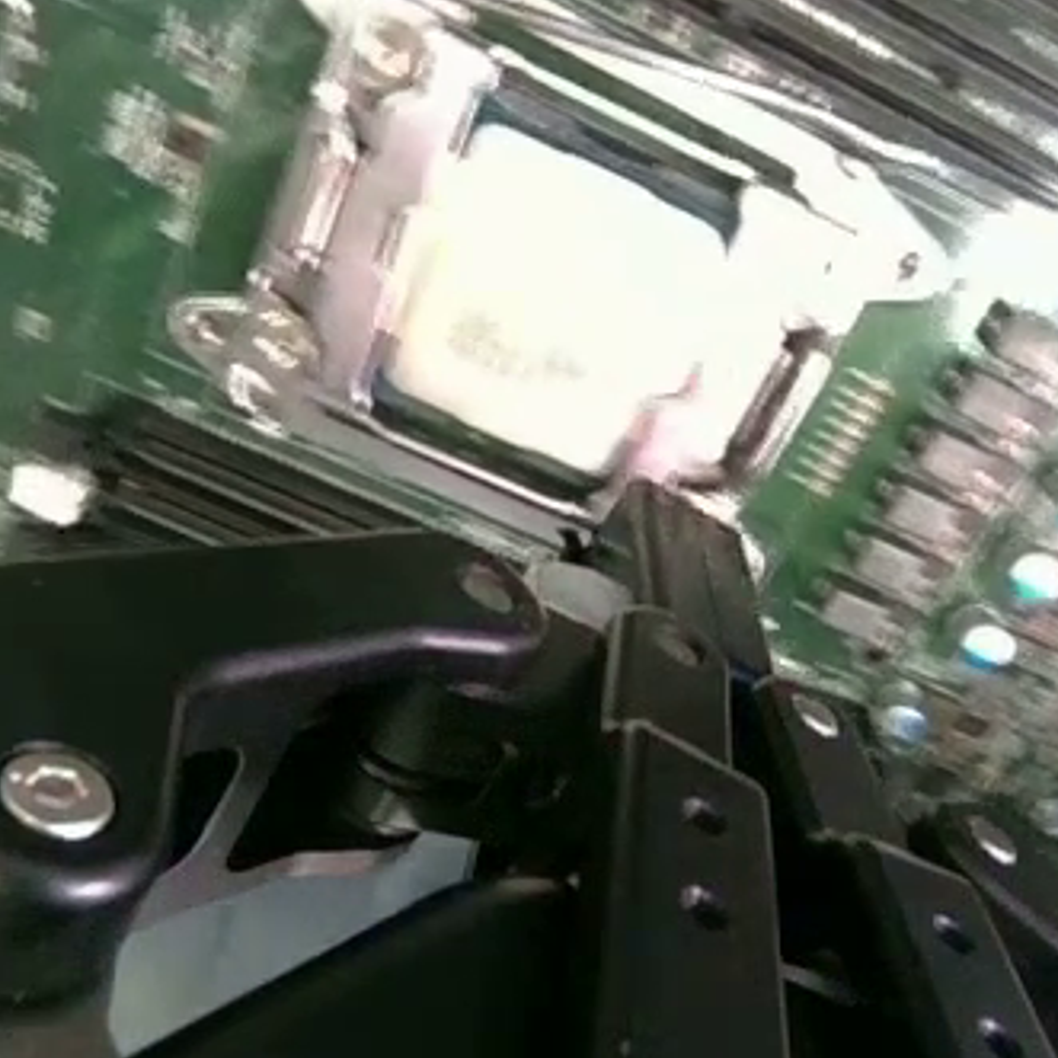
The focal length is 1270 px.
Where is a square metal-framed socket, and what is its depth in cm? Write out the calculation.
Pixel: (564, 266)
Opposite edges: (464, 502), (641, 43)
Apparent span = √((641 − 464)² + (502 − 43)²) = 492 px
Physical span ≈ 7.5 cm
Distance = focal length × physical span / apparent span = 1270 × 7.5 / 492 = 19.4 cm
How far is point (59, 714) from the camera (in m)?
0.076
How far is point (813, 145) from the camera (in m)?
0.182
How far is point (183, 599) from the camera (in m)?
0.091
